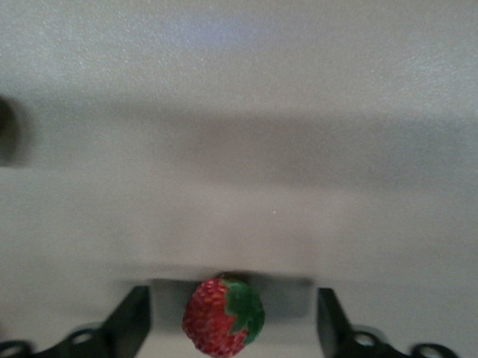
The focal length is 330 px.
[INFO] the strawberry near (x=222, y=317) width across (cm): 3.3
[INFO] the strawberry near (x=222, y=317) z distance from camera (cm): 13.4
